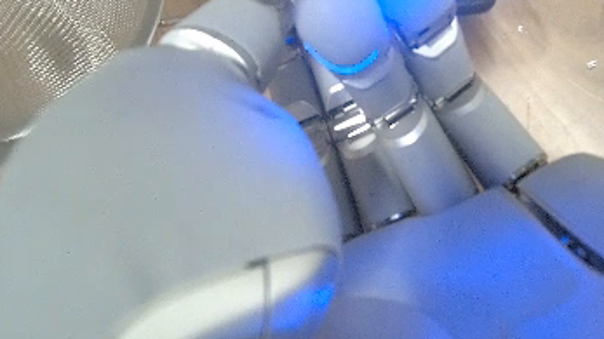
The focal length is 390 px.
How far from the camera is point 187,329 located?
0.162 ft

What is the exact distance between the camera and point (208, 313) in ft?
0.164

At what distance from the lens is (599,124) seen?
0.469 ft

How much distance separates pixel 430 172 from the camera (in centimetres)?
10.0

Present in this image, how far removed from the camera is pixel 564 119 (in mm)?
150

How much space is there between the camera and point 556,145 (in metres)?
0.152

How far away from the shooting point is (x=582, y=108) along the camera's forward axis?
0.478 ft

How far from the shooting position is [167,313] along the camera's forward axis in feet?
0.161

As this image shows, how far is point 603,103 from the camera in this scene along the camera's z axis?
142mm
